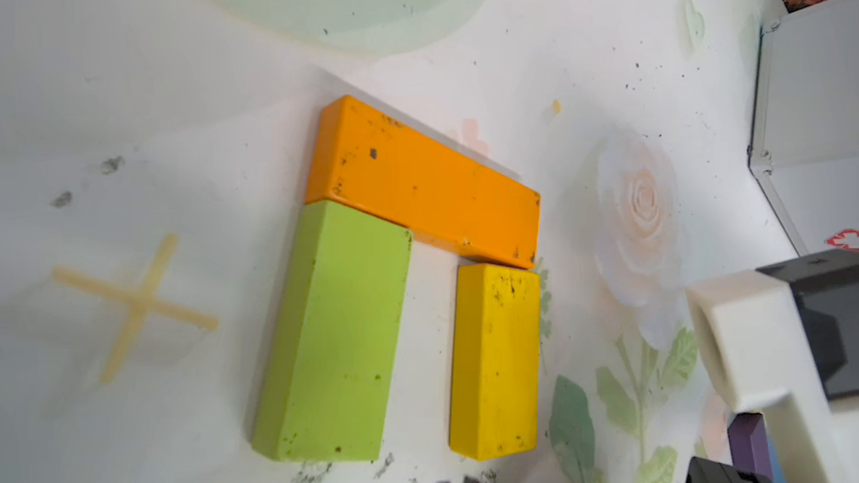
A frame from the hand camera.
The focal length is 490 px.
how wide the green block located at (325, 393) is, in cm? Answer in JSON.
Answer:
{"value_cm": 3.2}
